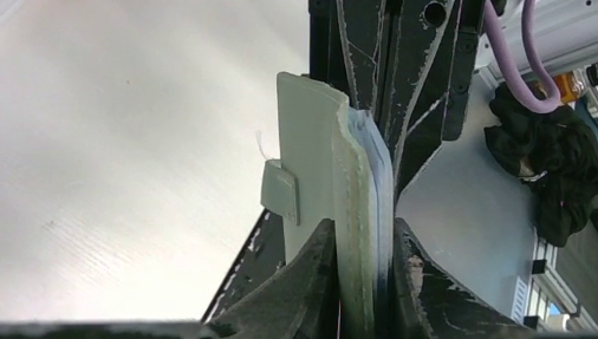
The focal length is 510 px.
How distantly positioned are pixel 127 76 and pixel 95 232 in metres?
0.136

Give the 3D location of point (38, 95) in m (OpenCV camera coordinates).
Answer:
(-0.194, -0.057, 0.413)

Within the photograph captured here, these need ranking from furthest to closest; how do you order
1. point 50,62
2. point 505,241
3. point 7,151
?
point 505,241 > point 50,62 > point 7,151

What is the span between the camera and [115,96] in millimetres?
451

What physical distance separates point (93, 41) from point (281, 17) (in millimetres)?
225

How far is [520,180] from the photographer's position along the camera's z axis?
90.8 cm

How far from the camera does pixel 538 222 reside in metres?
0.912

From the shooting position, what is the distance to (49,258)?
0.392 meters

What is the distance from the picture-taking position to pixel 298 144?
6.99 inches

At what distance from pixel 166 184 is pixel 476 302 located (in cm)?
40.6

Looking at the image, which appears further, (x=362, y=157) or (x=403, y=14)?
(x=403, y=14)

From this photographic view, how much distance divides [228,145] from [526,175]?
59.9 cm

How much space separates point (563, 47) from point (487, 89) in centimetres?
14.8

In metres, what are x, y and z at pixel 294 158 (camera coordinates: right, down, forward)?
(-0.001, -0.004, 0.182)

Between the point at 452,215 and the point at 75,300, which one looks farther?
the point at 452,215

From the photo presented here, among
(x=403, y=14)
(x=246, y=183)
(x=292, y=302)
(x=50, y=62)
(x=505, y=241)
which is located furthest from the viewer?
(x=505, y=241)

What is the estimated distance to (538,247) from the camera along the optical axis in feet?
2.957

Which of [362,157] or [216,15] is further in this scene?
[216,15]

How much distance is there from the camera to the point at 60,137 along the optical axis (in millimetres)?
416

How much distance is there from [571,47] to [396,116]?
0.823m

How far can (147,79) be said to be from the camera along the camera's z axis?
0.474 meters

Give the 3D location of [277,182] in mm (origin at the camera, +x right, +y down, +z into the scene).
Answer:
(-7, 5, 194)

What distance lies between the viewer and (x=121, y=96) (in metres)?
0.454
